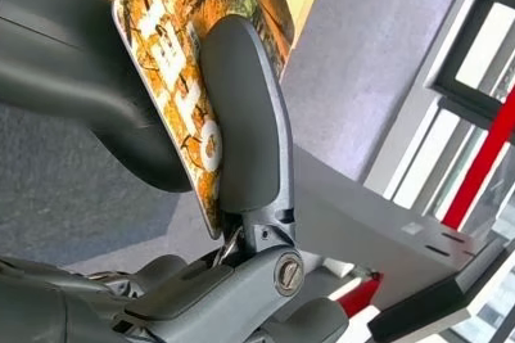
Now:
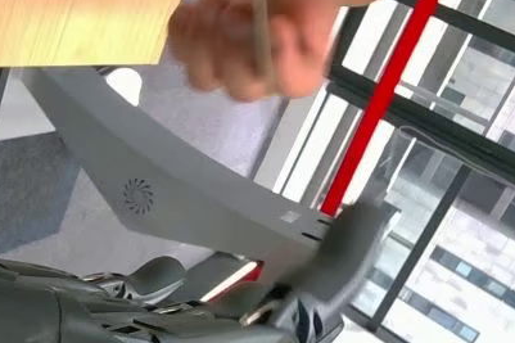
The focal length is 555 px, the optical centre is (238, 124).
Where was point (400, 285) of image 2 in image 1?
[514, 320]
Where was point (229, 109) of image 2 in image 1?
[335, 120]
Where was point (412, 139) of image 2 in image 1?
out of view
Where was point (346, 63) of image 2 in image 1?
[459, 76]
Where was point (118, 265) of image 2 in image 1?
hidden
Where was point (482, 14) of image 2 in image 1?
out of view
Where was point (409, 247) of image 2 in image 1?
out of view
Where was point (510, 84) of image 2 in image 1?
out of view
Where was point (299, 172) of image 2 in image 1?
[399, 193]
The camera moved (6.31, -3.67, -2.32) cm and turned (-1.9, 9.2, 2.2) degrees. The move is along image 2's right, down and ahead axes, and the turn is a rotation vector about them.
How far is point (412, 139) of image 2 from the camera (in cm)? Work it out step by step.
Match in image 1: out of view, so can't triangulate
Depth by eye ≈ 376.7 cm
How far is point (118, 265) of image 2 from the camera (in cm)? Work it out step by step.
Match in image 1: hidden, so can't triangulate
Depth by eye ≈ 271.8 cm
